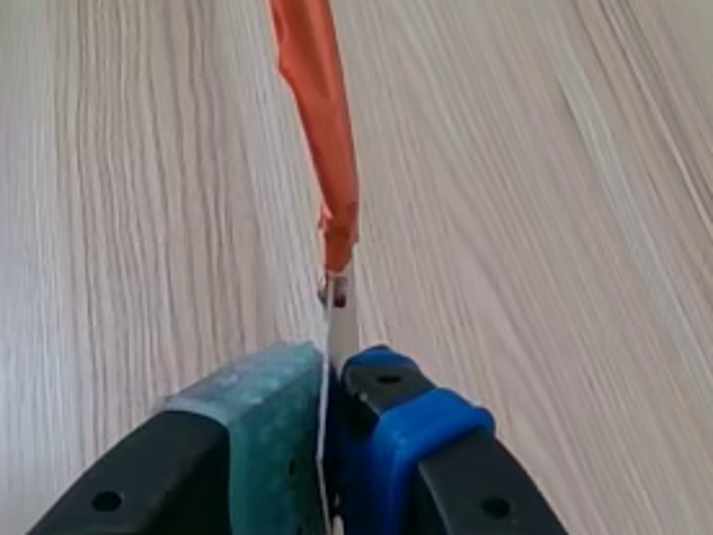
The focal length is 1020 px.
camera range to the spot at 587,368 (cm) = 37.3
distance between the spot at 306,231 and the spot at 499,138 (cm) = 9.3
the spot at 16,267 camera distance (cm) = 42.9
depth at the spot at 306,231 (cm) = 42.3
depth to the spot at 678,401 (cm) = 36.1
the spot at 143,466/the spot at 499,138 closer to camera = spot at 143,466
